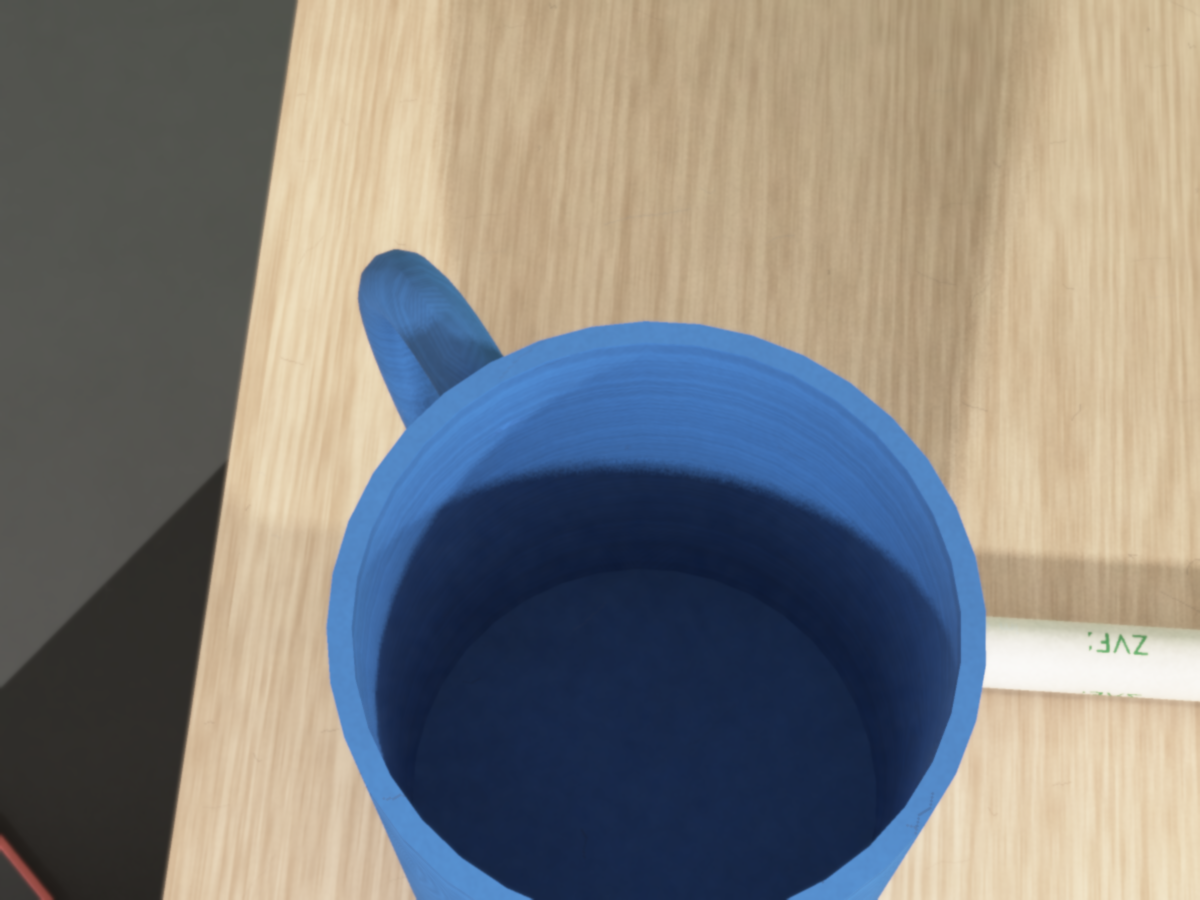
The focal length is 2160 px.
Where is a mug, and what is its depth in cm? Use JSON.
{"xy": [644, 614], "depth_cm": 34.8}
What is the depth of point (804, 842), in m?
0.33
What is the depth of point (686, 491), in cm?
31.7
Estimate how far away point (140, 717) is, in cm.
60.8
